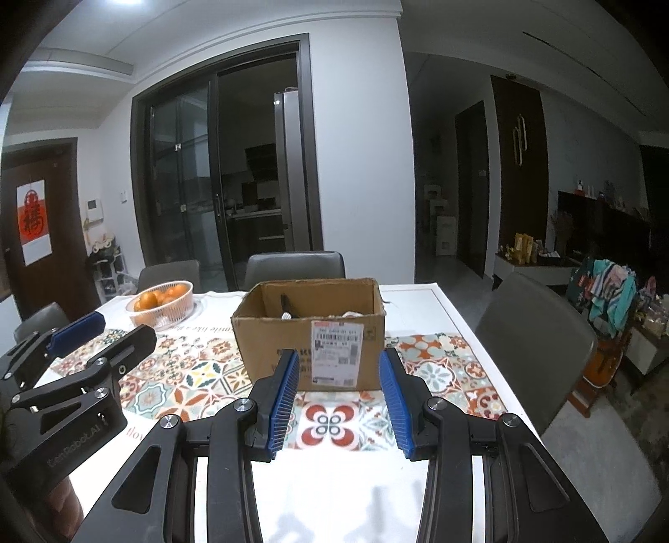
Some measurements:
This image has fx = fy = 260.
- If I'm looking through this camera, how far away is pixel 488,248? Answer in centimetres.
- Roughly 248.2 cm.
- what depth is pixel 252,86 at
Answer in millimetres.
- Its depth is about 2191 mm.
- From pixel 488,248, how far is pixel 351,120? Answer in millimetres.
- My estimate is 2050 mm.
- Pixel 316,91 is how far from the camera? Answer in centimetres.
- Pixel 316,91 sits about 122.4 cm away.
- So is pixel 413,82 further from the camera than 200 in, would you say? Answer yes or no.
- no
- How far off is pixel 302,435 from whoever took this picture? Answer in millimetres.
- Somewhere near 329 mm.
